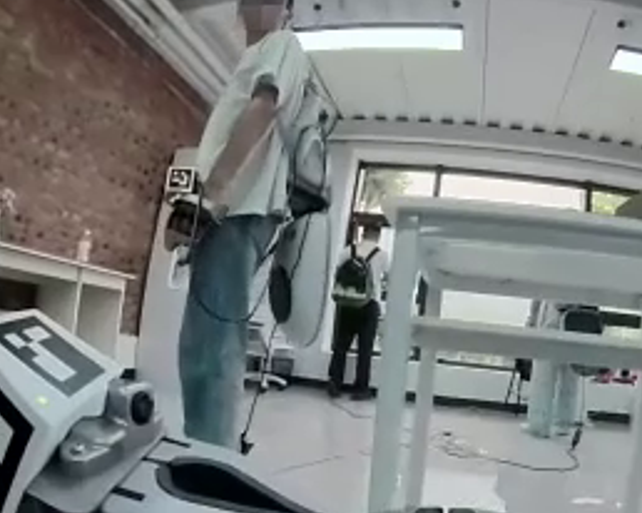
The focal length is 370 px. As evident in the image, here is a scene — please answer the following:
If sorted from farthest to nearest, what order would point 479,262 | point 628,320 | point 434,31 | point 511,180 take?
1. point 511,180
2. point 628,320
3. point 434,31
4. point 479,262

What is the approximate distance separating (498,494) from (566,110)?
349.0cm

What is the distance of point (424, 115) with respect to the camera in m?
3.921

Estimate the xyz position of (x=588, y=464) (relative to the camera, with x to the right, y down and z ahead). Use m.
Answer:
(1.311, 1.048, 1.367)

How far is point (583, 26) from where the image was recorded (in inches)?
82.86

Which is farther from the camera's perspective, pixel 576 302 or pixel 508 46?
pixel 508 46

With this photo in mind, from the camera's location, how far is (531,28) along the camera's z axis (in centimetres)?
234.6

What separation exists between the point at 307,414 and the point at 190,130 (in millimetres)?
2772

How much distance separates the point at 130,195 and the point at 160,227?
1.207 ft

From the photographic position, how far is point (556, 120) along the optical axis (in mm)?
3244

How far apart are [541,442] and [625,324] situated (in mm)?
2163

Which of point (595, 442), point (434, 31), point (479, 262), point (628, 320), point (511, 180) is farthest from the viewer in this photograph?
point (511, 180)

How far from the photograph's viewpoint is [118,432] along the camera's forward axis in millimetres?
182

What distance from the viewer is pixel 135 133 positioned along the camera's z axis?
3098mm

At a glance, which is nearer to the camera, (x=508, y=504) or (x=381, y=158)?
(x=508, y=504)

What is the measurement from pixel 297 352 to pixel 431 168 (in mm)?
2532

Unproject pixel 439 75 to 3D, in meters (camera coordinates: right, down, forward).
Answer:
(0.971, -1.672, 3.226)

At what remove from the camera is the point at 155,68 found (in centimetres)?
317.1

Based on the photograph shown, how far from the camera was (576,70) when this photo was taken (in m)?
2.541

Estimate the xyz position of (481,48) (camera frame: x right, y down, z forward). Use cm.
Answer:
(116.9, -173.9, 274.0)

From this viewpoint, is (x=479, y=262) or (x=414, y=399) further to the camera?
(x=414, y=399)

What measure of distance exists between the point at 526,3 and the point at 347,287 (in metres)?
2.590

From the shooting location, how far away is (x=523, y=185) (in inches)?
148.05
